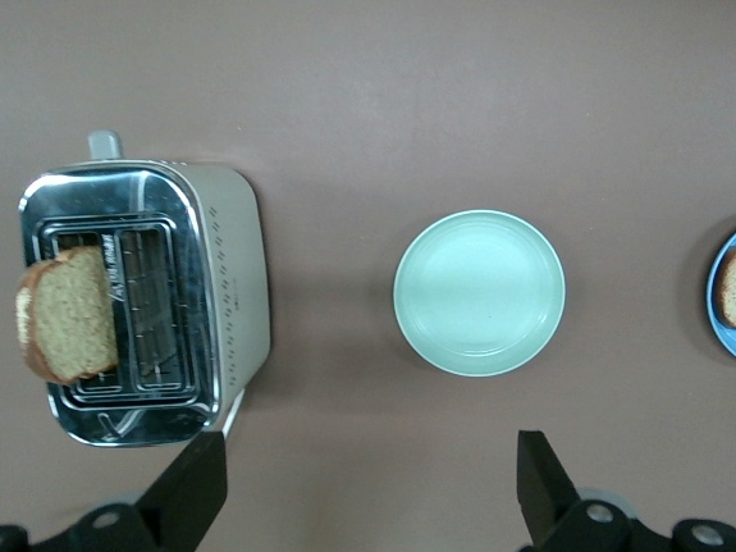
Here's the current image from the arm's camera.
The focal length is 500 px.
Query: If a pan meant to centre the toaster went the right way but far too far, which edge of the view would the toaster drift toward, left or right?
A. right
B. left
Result: A. right
Query: To centre the toaster by trimming the frame, which side should I trim, right or left?
A. right
B. left
Result: A. right
